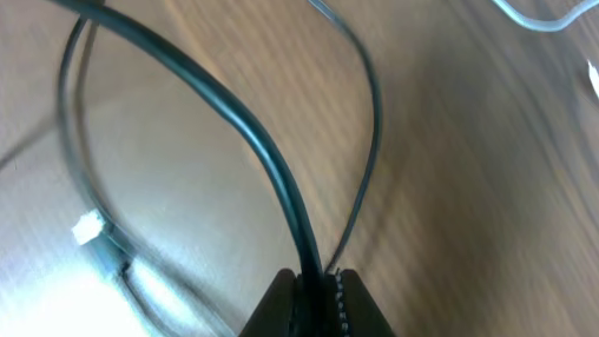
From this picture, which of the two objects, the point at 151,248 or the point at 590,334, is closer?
the point at 151,248

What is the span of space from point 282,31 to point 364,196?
0.133m

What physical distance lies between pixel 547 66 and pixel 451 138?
4.23 inches

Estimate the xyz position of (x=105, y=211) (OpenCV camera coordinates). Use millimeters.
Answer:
(-124, 27, 252)

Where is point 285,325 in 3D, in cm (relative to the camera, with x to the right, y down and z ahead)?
(-0.2, 2.7, 6.8)

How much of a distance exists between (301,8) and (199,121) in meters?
0.111

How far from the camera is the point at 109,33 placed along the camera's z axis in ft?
0.860

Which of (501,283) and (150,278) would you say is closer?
(150,278)

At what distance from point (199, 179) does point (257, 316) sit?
199 millimetres

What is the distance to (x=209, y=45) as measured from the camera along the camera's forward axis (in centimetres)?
26.9

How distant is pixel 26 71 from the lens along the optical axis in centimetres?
25.5

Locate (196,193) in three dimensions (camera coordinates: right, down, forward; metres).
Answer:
(-0.068, 0.017, 0.259)

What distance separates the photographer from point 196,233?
256 mm

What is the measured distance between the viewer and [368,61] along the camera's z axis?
28.0 centimetres

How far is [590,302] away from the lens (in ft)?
0.923

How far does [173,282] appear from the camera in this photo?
252mm

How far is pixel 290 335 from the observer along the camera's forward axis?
71mm

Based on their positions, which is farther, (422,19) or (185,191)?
(422,19)

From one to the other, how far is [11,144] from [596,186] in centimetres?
42.2

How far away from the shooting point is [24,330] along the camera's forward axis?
24.1 cm

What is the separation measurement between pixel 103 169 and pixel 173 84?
0.072 m
